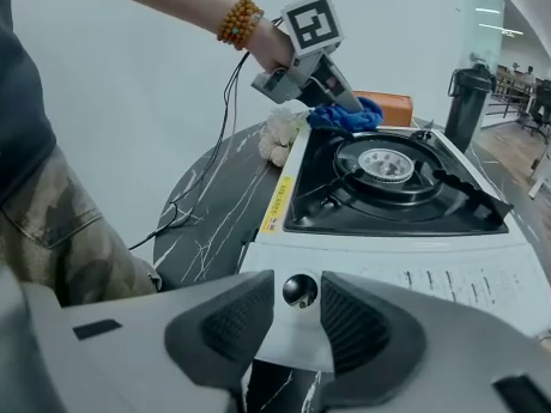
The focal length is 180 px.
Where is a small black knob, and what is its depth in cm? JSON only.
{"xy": [297, 292], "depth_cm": 10.6}
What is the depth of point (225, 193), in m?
0.33
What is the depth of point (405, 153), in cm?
22.3
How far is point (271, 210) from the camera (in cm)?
16.6
